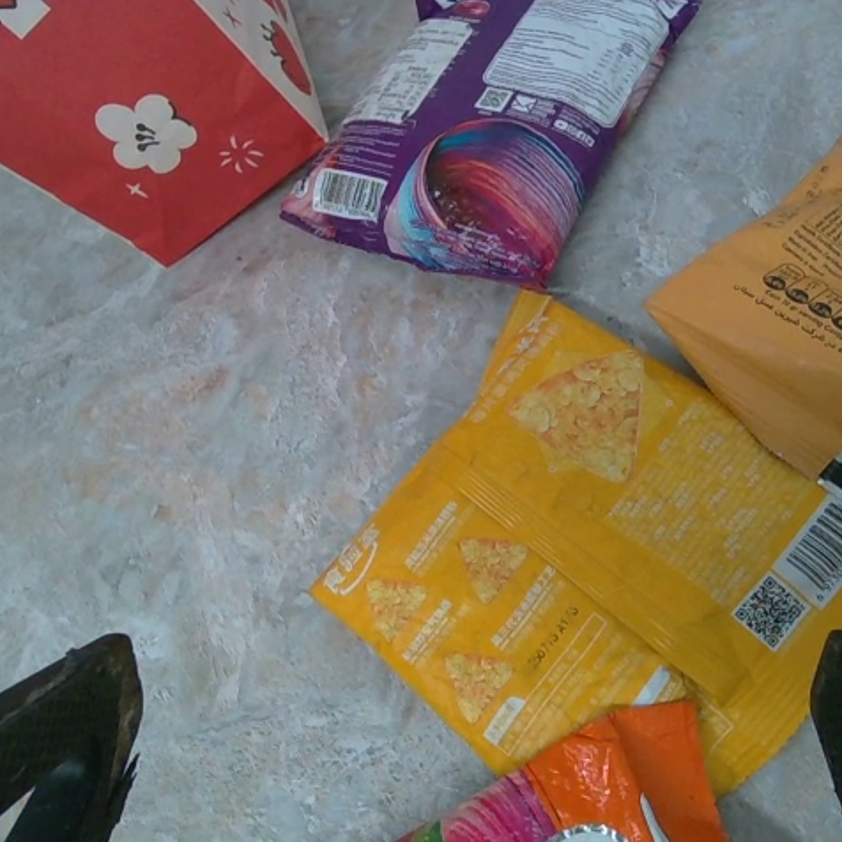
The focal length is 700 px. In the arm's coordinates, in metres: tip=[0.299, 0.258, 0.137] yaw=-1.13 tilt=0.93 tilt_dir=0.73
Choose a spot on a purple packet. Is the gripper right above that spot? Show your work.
Purple packet: pixel (462, 168)
Spot straight below the gripper: (617, 698)
Error right in the picture ≈ -0.039 m
Error up in the picture ≈ 0.184 m
Picture right, in the arm's axes = (cos(yaw), sin(yaw)) = (cos(-1.13), sin(-1.13)) = (0.427, -0.904)
Picture up, in the arm's axes = (-sin(yaw), cos(yaw)) = (0.904, 0.427)
Move = error right × picture right + error up × picture up = -0.039 × (0.427, -0.904) + 0.184 × (0.904, 0.427) = (0.150, 0.114) m
Target = tip + move = (0.299, 0.258) + (0.150, 0.114) = (0.449, 0.372) m
Distance to move = √(0.150² + 0.114²) = 0.188 m
Lined up (within 0.02 m)? 0.188 ≥ 0.02, so no
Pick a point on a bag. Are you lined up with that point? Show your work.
Bag: pixel (156, 108)
Spot straight below the gripper: (617, 698)
Error right in the picture ≈ -0.161 m
Error up in the picture ≈ 0.226 m
Picture right, in the arm's axes = (cos(yaw), sin(yaw)) = (cos(-1.13), sin(-1.13)) = (0.427, -0.904)
Picture up, in the arm's axes = (-sin(yaw), cos(yaw)) = (0.904, 0.427)
Move = error right × picture right + error up × picture up = -0.161 × (0.427, -0.904) + 0.226 × (0.904, 0.427) = (0.136, 0.242) m
Target = tip + move = (0.299, 0.258) + (0.136, 0.242) = (0.435, 0.500) m
Distance to move = √(0.136² + 0.242²) = 0.278 m
Lined up (within 0.02 m)? 0.278 ≥ 0.02, so no
